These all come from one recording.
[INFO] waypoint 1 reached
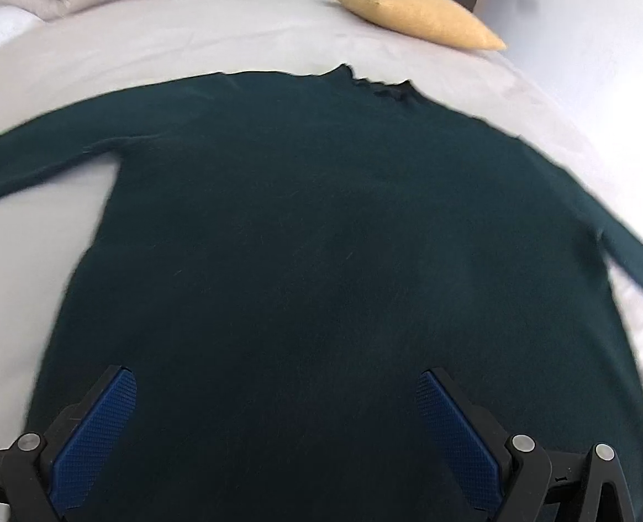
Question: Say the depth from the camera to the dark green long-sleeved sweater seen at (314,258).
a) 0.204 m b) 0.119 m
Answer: a)

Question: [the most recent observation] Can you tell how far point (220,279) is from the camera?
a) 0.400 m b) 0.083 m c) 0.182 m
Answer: c)

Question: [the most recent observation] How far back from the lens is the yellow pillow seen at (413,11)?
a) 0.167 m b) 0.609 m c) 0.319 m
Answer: b)

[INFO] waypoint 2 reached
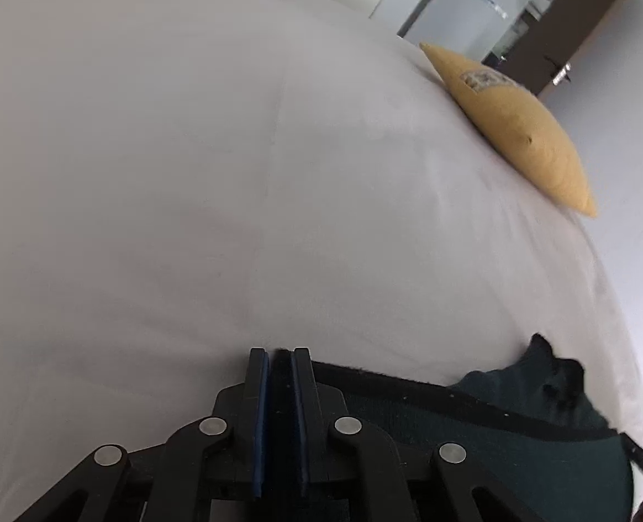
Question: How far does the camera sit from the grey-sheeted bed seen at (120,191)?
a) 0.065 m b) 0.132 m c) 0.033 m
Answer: b)

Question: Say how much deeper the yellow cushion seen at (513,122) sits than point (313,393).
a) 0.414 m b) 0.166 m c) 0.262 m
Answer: a)

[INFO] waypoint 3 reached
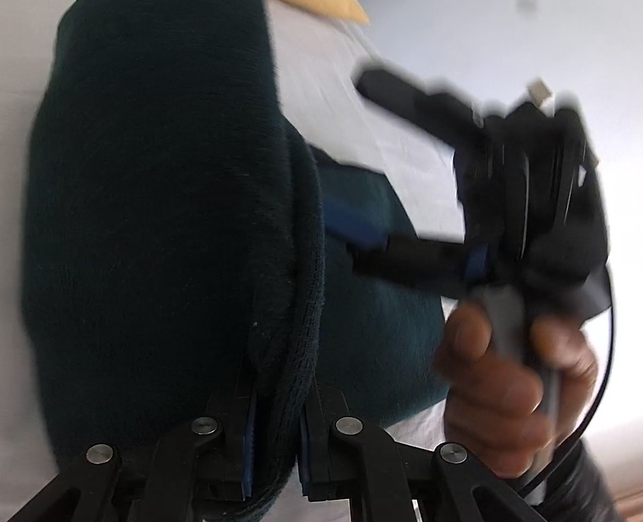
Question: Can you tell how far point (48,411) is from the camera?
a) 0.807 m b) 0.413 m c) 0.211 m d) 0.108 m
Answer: d)

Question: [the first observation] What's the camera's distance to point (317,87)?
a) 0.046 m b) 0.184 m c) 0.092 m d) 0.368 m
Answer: d)

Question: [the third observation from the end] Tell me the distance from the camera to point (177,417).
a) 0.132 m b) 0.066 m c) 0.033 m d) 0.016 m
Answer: a)

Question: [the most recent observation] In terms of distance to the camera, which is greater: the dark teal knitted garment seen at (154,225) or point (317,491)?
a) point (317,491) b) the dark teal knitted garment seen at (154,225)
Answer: b)

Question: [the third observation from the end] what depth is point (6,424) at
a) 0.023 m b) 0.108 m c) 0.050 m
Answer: b)

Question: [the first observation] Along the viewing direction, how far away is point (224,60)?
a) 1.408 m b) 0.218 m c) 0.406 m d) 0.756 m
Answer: c)

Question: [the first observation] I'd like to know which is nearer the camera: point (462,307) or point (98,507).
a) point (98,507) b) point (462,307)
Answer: a)

